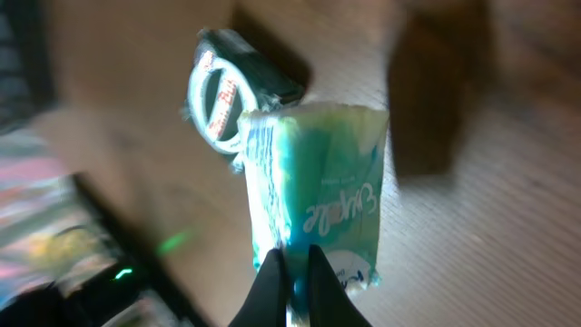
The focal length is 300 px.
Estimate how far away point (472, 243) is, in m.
0.137
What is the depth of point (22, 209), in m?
0.870
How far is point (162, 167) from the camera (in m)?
0.295
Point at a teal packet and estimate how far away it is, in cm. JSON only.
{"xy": [313, 144], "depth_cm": 8.1}
